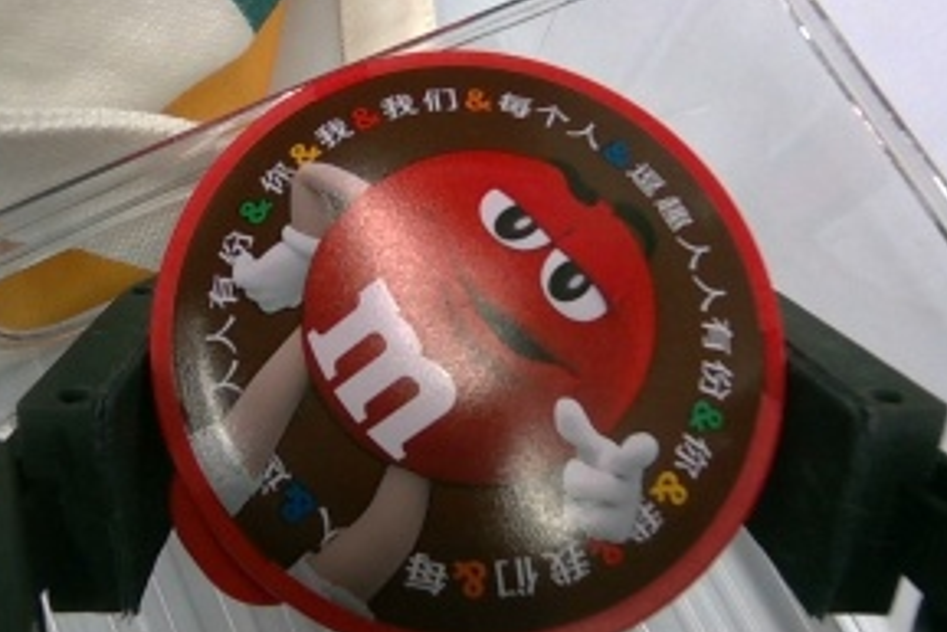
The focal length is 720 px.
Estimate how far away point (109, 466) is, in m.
0.066
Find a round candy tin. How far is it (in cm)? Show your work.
Pixel: (460, 352)
Edge pixels: (155, 355), (781, 355)
Size in the image = 781 - 155 = 626 px
Actual size ~ 6.5 cm
Depth = focal length * actual size / size in the image = 720 * 6.5 / 626 = 7.5 cm
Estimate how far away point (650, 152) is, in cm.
7.9
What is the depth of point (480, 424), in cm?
7.1
